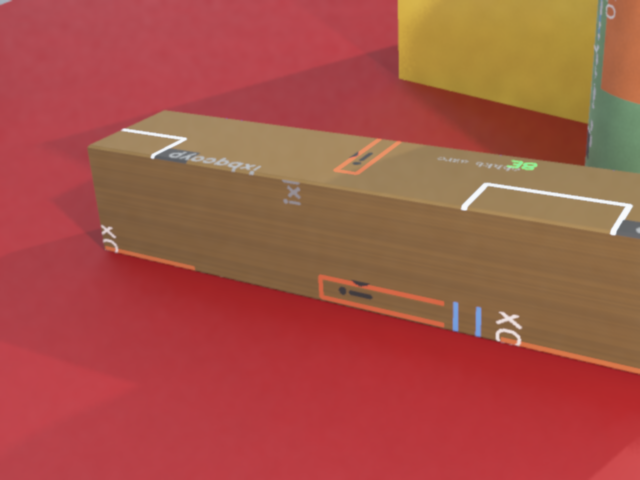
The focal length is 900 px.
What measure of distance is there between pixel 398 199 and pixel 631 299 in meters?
0.07

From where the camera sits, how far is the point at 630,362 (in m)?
0.23

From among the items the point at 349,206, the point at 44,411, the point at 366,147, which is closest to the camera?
the point at 44,411

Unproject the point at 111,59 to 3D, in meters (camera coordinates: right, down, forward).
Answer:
(-0.131, -0.114, 0.568)

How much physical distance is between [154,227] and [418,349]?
10.2 centimetres

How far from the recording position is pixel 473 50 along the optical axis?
0.45 meters

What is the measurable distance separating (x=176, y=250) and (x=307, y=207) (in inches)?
2.25

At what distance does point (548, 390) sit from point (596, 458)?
27 mm

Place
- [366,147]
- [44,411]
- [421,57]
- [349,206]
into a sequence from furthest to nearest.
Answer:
[421,57], [366,147], [349,206], [44,411]

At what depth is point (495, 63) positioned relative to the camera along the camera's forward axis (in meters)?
0.44

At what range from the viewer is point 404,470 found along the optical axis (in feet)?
0.67

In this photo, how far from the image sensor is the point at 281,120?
438mm

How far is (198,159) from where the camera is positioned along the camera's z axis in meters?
0.28

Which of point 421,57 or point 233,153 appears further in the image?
point 421,57

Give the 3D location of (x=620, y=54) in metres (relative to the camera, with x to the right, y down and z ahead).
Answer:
(0.093, -0.057, 0.279)

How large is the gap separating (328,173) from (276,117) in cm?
18.5

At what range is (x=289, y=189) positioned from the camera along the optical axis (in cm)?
26.4

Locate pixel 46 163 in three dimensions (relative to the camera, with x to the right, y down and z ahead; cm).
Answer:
(-12.1, -3.4, 40.1)

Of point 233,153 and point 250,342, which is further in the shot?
point 233,153

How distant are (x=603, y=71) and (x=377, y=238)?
0.10 meters

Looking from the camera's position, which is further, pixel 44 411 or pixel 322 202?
pixel 322 202

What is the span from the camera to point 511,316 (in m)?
0.24

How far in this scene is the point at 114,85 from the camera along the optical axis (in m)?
0.51
